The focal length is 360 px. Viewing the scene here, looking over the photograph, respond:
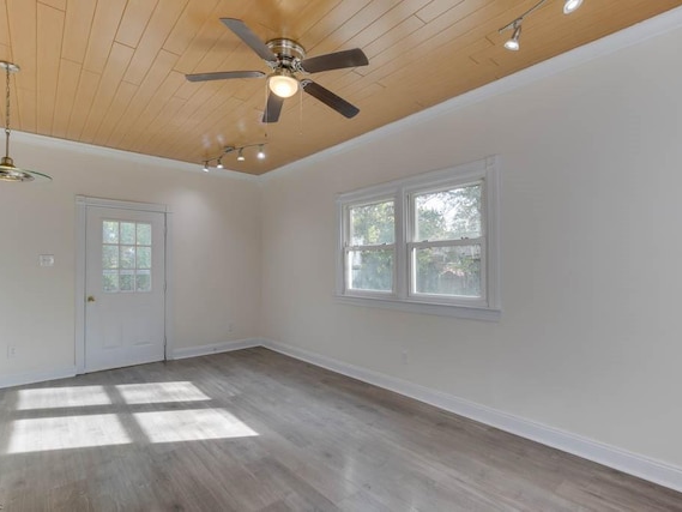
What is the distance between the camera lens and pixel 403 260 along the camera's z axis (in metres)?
3.67

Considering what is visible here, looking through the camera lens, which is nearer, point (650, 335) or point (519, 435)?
point (650, 335)

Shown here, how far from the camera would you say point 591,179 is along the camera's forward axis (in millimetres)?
2438

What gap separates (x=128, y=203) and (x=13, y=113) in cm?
148

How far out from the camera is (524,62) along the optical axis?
2632 mm

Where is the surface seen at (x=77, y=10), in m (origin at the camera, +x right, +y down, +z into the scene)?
(-1.51, -1.40, 2.06)

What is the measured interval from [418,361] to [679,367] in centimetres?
189

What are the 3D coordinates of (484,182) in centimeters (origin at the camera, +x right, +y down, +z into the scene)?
(121, -61, 301)

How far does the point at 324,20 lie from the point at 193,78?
85 centimetres

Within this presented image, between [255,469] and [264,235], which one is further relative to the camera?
[264,235]

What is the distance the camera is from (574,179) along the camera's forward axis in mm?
2513

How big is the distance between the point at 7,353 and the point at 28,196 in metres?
1.73

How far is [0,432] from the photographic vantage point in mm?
2849

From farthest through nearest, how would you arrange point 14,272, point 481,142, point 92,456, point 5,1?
point 14,272, point 481,142, point 92,456, point 5,1

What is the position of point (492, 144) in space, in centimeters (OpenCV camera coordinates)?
(125, -92, 297)

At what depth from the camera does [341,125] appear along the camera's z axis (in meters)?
3.77

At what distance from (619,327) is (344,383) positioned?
2.62 metres

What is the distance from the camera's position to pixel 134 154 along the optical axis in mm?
4735

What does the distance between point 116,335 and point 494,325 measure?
4.46 m

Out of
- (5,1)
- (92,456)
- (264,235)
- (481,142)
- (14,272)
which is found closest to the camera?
(5,1)

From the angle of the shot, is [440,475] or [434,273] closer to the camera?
[440,475]

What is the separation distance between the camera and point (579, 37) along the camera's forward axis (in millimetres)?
2337

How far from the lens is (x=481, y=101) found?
3.04 meters
